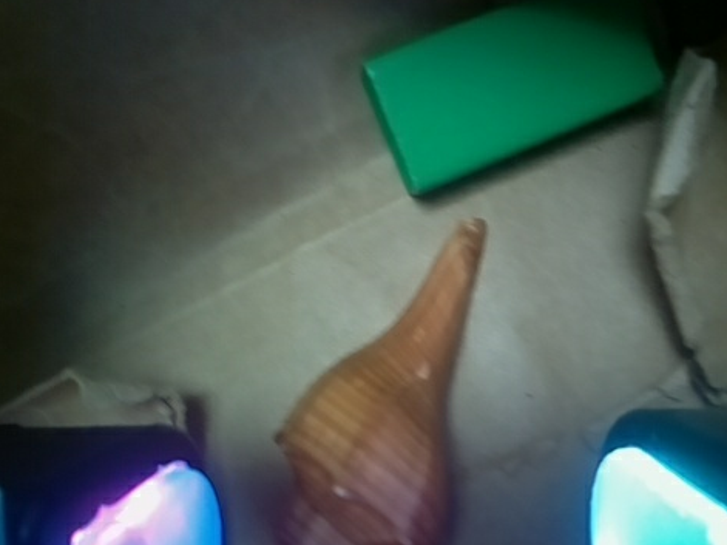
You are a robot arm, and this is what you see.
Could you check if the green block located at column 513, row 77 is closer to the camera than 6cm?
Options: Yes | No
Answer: No
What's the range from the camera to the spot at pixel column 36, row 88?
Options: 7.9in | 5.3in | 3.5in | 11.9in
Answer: 3.5in
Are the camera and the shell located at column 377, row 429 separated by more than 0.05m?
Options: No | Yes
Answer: Yes
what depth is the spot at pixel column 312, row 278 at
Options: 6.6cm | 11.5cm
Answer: 11.5cm
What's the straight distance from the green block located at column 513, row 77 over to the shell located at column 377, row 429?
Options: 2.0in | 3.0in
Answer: 3.0in
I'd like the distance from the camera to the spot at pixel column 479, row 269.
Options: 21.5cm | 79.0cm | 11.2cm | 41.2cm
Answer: 11.2cm
